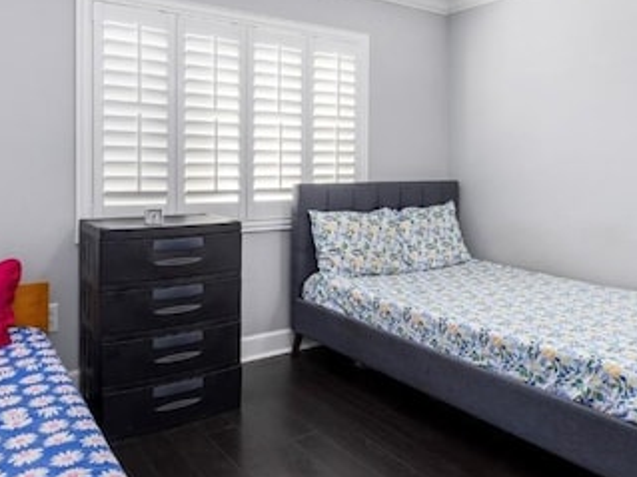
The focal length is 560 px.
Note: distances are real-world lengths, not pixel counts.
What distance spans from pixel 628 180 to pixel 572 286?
701 millimetres

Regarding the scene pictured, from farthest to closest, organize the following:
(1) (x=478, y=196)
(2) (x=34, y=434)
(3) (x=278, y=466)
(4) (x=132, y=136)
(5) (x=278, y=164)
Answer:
(1) (x=478, y=196) → (5) (x=278, y=164) → (4) (x=132, y=136) → (3) (x=278, y=466) → (2) (x=34, y=434)

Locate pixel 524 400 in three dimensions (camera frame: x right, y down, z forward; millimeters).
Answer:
(786, 605, 2279)

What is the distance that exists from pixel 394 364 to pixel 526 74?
7.18 ft

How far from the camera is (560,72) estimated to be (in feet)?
11.7

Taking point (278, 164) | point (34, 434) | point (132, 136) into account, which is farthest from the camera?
point (278, 164)

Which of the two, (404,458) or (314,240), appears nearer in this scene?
(404,458)

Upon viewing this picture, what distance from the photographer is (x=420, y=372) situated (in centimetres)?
273

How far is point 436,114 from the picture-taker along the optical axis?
13.9 ft

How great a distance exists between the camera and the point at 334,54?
11.9 ft

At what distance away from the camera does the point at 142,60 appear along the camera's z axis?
2881 mm

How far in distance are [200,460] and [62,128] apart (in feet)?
5.47

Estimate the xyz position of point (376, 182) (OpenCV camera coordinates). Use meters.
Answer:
(0.40, -0.40, 3.89)

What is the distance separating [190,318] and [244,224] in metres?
0.83

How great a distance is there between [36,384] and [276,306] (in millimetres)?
1828

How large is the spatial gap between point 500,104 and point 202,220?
236 cm

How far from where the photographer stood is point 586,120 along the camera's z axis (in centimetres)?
346

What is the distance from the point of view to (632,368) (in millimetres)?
1990

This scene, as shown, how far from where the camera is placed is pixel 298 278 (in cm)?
357

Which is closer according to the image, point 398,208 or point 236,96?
point 236,96

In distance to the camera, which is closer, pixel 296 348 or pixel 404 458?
pixel 404 458

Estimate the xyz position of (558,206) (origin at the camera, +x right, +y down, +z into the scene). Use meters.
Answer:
(1.53, -0.23, 3.67)

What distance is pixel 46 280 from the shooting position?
276 cm
